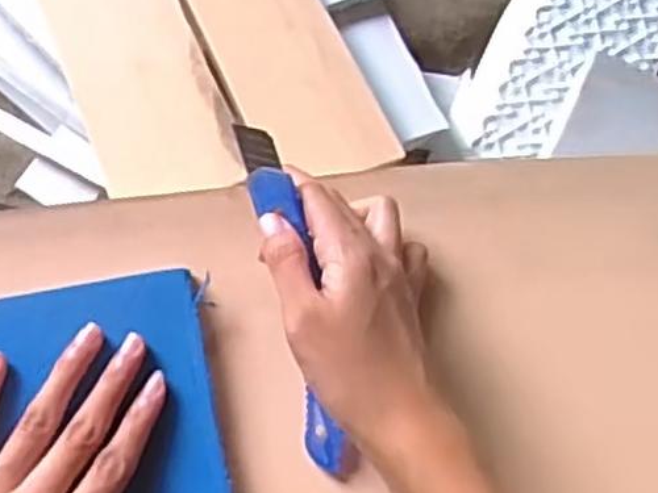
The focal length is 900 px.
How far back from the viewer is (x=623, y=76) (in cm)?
50.6

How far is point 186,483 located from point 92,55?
226 mm

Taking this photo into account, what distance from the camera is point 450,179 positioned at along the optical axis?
0.467 metres

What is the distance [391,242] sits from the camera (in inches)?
16.66

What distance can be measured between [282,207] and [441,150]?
5.98 inches

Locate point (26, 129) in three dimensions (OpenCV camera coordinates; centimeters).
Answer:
(-17.1, -6.6, 48.9)

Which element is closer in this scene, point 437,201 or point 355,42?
point 437,201

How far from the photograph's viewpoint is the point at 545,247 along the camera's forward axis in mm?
461

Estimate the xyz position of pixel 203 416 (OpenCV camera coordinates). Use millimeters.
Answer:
(-57, 76, 412)

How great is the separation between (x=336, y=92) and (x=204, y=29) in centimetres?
8.2

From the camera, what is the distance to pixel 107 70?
0.467 metres

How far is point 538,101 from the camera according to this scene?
527mm

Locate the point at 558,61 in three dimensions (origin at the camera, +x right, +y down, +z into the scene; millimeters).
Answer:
(128, -107, 531)

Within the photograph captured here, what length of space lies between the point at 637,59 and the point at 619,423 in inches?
8.32

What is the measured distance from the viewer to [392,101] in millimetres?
505

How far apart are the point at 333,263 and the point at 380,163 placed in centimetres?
9.9

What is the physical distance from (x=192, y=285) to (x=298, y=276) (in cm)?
6.8

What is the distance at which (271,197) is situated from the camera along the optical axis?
15.90 inches

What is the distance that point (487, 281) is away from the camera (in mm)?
453
